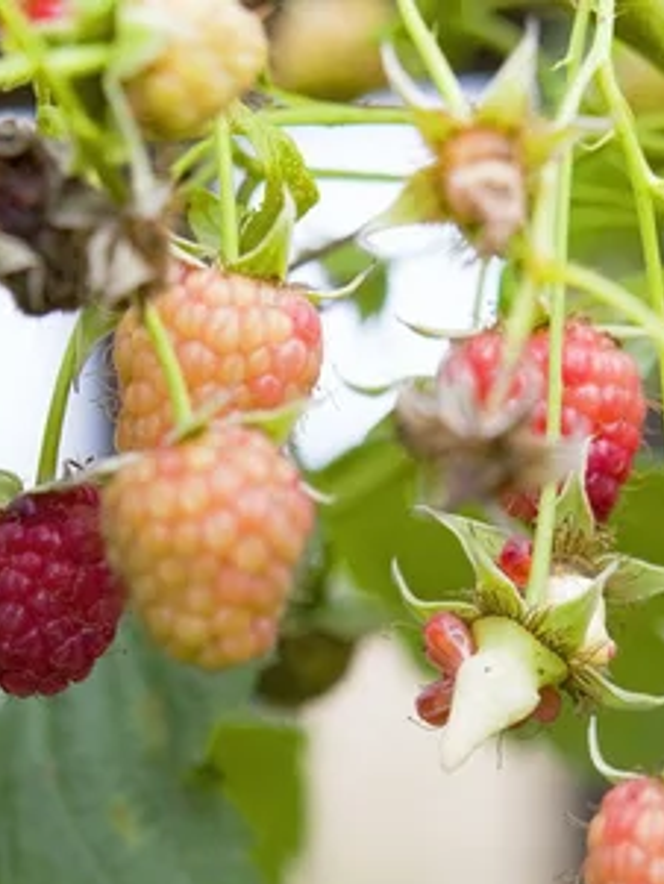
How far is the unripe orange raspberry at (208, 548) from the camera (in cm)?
37.3
